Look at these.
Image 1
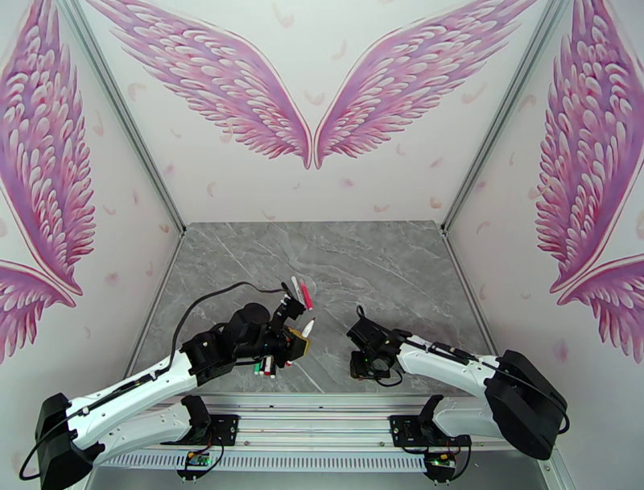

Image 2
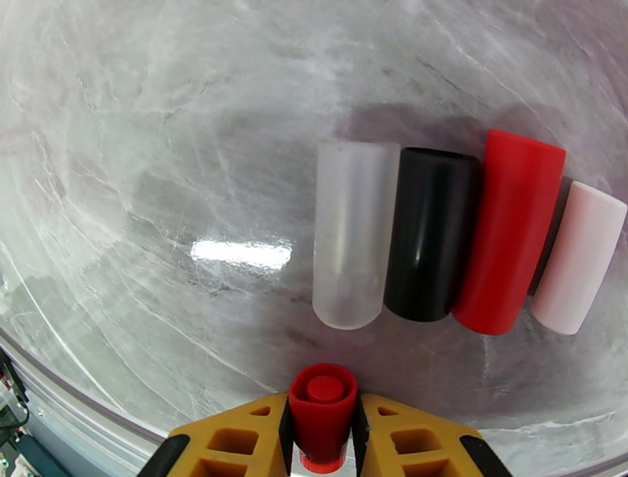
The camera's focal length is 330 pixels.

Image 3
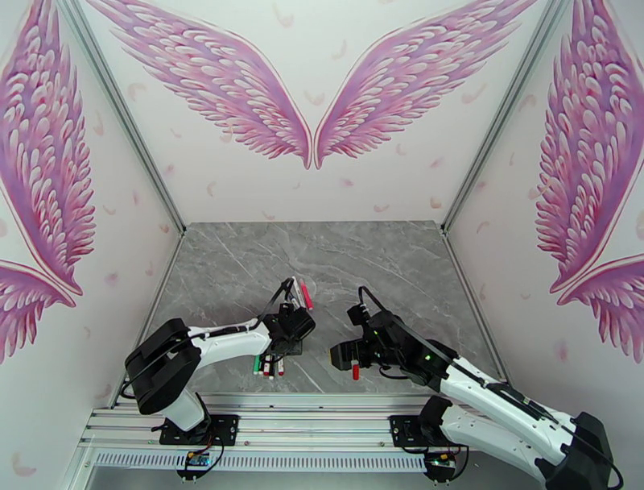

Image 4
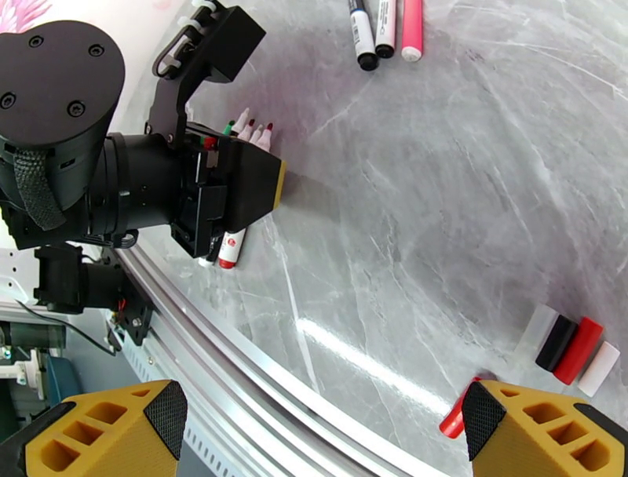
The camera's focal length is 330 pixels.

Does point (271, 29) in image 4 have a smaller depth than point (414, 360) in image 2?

no

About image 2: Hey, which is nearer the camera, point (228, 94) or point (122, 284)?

point (228, 94)

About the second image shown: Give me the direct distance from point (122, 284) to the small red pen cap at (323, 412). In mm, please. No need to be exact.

75 mm

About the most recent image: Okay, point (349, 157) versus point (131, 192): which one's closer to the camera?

point (131, 192)

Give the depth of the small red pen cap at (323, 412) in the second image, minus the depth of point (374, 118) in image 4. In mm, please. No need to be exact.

-158 mm

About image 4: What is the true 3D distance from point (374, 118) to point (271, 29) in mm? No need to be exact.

194 mm

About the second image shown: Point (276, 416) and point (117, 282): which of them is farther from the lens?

point (117, 282)

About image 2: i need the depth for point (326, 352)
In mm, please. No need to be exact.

86 mm

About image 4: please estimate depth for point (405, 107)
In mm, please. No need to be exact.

221 mm

